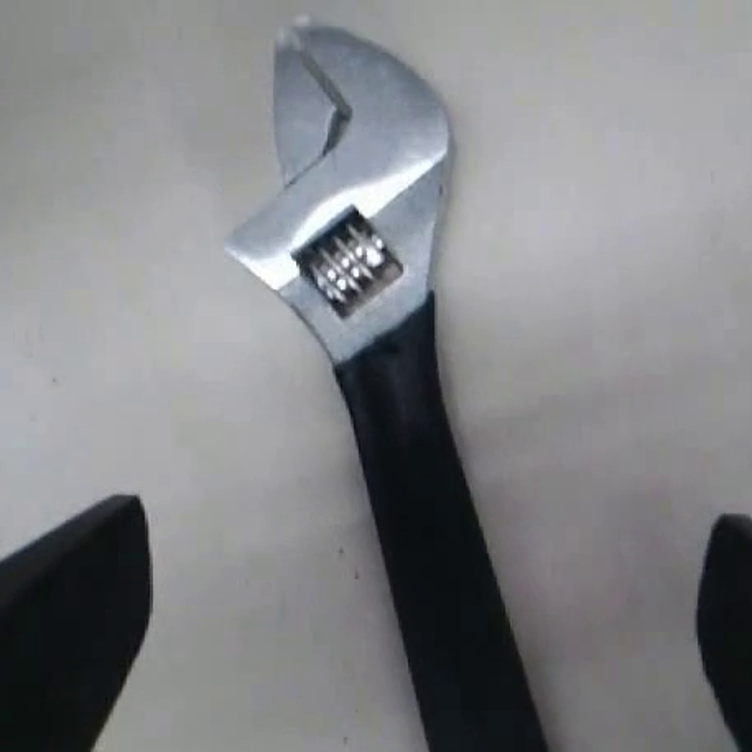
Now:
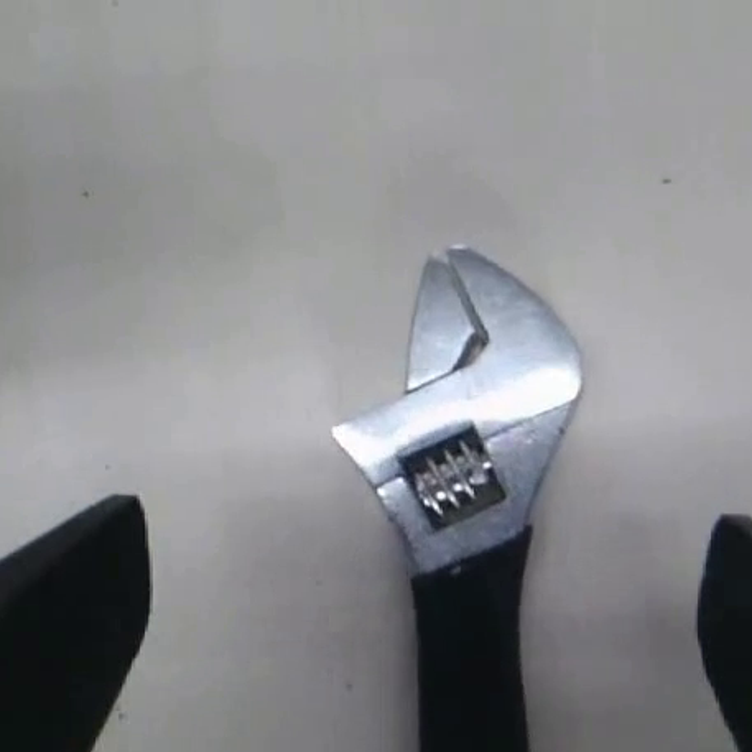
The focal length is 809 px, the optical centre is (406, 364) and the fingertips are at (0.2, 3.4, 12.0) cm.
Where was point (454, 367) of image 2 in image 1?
[325, 150]
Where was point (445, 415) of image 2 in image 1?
[327, 202]
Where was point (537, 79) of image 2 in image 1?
out of view
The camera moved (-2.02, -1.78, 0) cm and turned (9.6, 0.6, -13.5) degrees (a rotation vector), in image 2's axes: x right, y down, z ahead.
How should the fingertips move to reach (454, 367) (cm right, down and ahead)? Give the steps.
In image 1: (325, 150)
Lens distortion: small
With the camera's turn undone = (325, 150) rotated by (-9.6, -0.6, 13.5) degrees = (354, 275)
Shift in x = 354 - 454 = -100 px
Pixels from centre = 354 - 406 = -52 px
Depth = (focal length * move right - pixels from centre * move ahead) / shift = (809 * (-2.02) - (-52) * 0) / (-100) = (-1634.18 - 0) / (-100) = -1634.18 / (-100) = 16.3 cm
Right of the camera = (x - centre x) * depth / focal length = (454 - 406) * 16.3 / 809 = 1.0 cm
Down from the camera = (y - centre y) * depth / focal length = (367 - 364) * 16.3 / 809 = 0.1 cm
Offset = (right, down, depth) - fingertips = (1.0, 0.1, 16.3) - (0.2, 3.4, 12.0) = (0.8, -3.3, 4.3) cm
Would closing now pinch that exact spot? no
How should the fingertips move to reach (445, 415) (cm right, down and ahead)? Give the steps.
In image 1: (327, 202)
Lens distortion: small
With the camera's turn undone = (327, 202) rotated by (-9.6, -0.6, 13.5) degrees = (344, 324)
Shift in x = 344 - 445 = -101 px
Pixels from centre = 344 - 406 = -62 px
Depth = (focal length * move right - pixels from centre * move ahead) / shift = (809 * (-2.02) - (-62) * 0) / (-101) = (-1634.18 - 0) / (-101) = -1634.18 / (-101) = 16.2 cm
Right of the camera = (x - centre x) * depth / focal length = (445 - 406) * 16.2 / 809 = 0.8 cm
Down from the camera = (y - centre y) * depth / focal length = (415 - 364) * 16.2 / 809 = 1.0 cm
Offset = (right, down, depth) - fingertips = (0.8, 1.0, 16.2) - (0.2, 3.4, 12.0) = (0.6, -2.4, 4.2) cm
Would closing now pinch that exact spot? no
